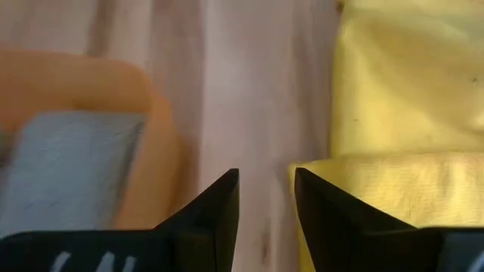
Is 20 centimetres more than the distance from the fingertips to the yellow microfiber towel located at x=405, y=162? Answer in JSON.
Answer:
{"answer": true}
